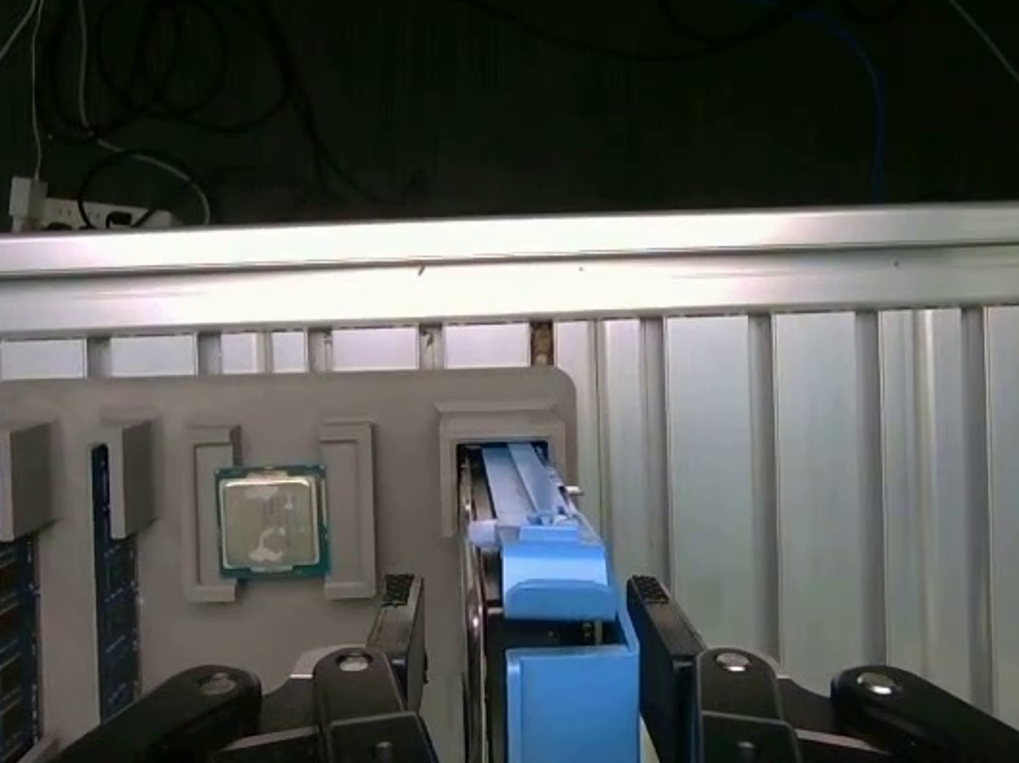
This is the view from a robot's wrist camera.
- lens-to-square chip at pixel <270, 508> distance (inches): 10
